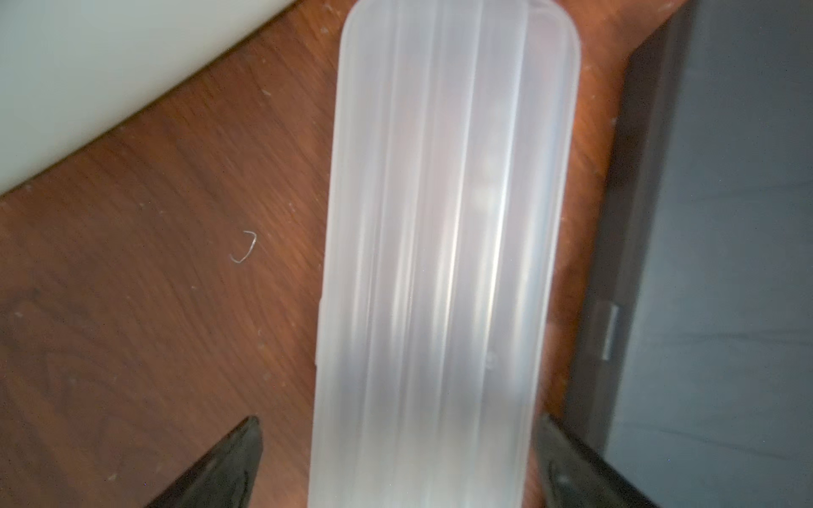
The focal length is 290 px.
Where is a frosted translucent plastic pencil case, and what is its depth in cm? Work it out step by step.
Pixel: (439, 220)
Edges: (326, 245), (553, 263)
Size in pixels = √((553 − 326)² + (263 − 245)²) = 228 px
Actual size ≈ 8.8 cm
Distance = focal length × actual size / size in pixels = 290 × 8.8 / 228 = 11.2 cm
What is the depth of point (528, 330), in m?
0.112
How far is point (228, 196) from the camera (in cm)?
11.5
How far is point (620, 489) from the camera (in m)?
0.064
